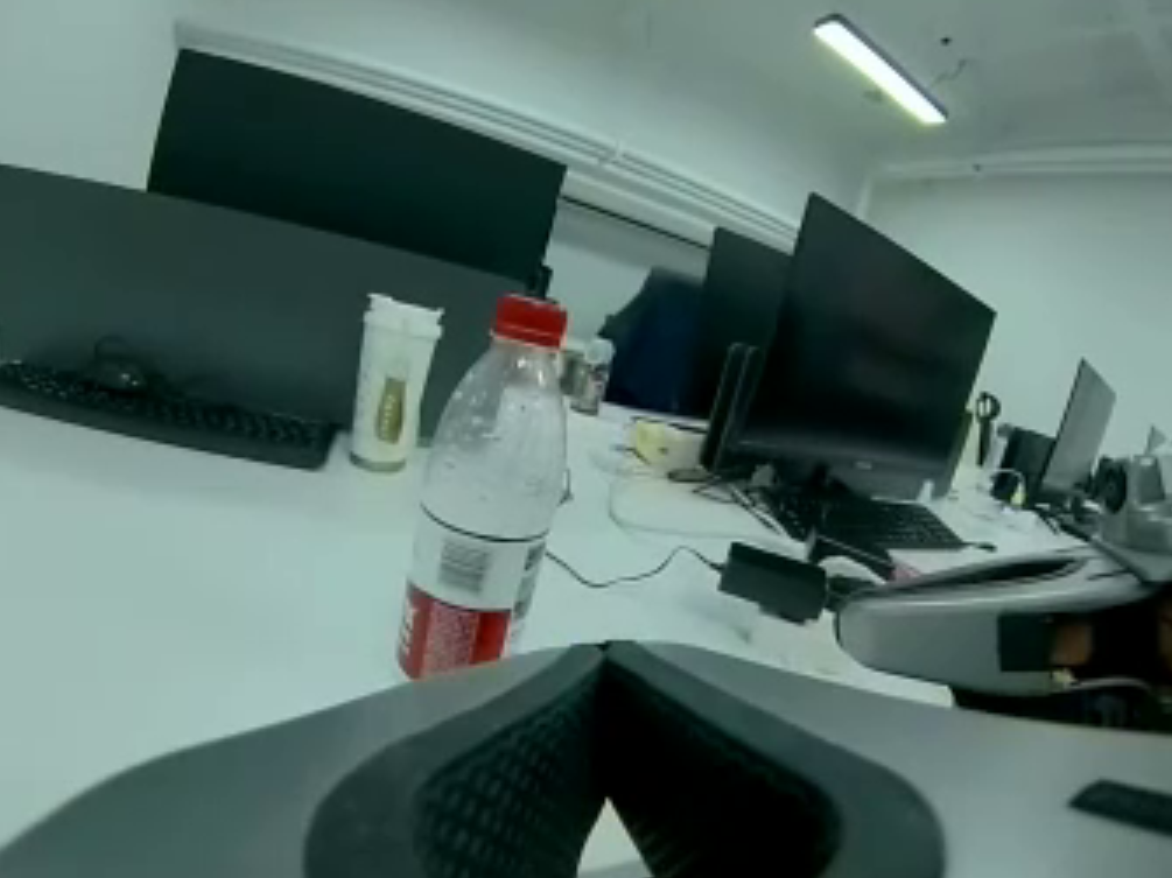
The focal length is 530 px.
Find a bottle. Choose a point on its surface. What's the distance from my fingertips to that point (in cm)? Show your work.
Where the fingertips would meet: at (623, 633), depth ≈ 11.0 cm
Bottle: at (484, 498), depth ≈ 22.1 cm
Ahead = object depth − fingertip depth = 22.1 − 11.0 = 11.1 cm
Right of the fingertips ≈ -5.2 cm
Down from the fingertips ≈ -0.7 cm
Straight-line distance = √(ahead² + right² + down²) = √(11.1² + (-5.2)² + (-0.7)²) = 12.3 cm
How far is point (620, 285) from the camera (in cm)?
388.4
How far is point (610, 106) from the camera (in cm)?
327.5
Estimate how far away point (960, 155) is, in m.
3.30
